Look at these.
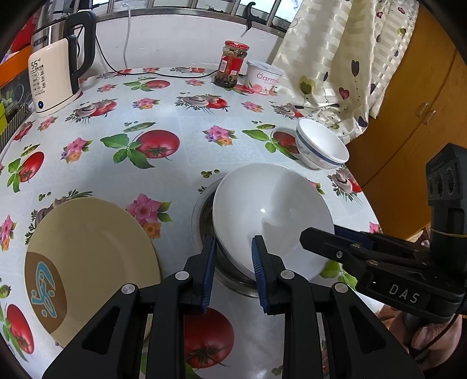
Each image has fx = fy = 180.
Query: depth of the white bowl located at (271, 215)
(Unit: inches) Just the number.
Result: 6.9
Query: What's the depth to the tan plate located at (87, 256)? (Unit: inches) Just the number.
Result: 4.7
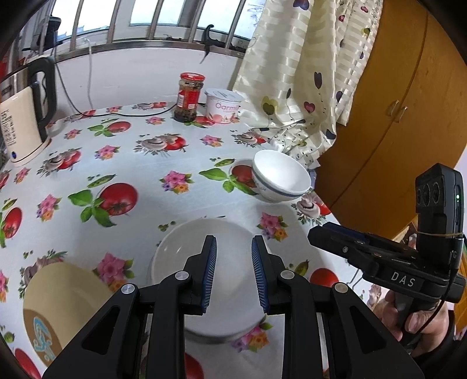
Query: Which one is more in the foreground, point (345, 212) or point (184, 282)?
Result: point (184, 282)
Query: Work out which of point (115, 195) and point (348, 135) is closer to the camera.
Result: point (115, 195)
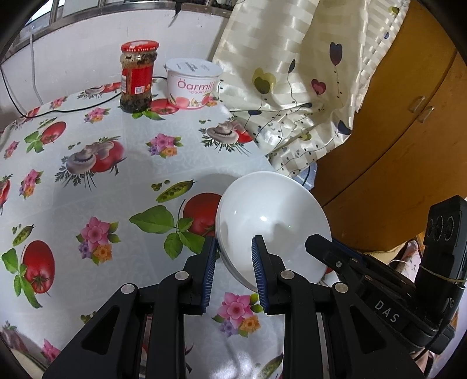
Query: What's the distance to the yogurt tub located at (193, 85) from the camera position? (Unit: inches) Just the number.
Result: 10.9
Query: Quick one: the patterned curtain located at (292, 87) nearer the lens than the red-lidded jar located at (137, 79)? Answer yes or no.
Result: no
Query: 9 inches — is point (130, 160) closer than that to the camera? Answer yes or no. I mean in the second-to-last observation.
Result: no
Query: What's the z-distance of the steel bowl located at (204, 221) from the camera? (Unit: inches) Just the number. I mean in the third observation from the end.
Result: 5.9
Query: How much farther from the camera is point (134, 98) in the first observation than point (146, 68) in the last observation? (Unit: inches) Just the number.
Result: 3.4
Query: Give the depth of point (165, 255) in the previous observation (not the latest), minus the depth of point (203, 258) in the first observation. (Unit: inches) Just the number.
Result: 1.7
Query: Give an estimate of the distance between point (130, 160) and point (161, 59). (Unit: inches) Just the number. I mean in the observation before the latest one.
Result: 16.2
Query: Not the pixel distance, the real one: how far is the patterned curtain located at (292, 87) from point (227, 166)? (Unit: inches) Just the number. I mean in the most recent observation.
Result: 12.6
